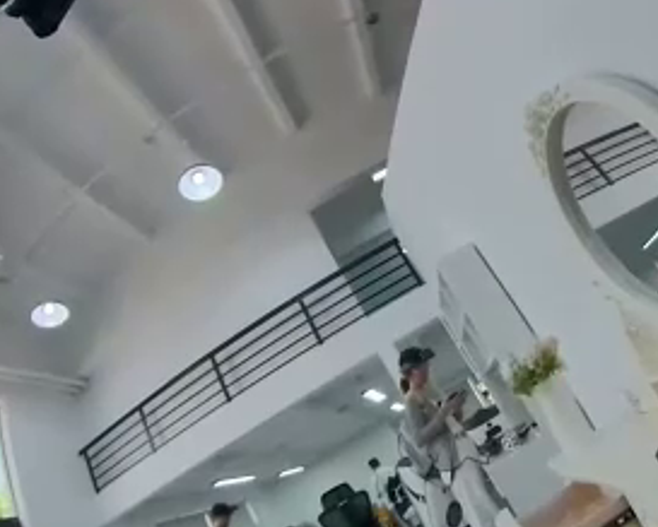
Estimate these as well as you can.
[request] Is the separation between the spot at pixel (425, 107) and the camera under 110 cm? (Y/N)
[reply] N.
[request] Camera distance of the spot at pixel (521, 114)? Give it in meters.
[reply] 0.989 m.
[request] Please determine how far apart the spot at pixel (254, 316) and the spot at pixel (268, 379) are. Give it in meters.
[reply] 0.889 m.
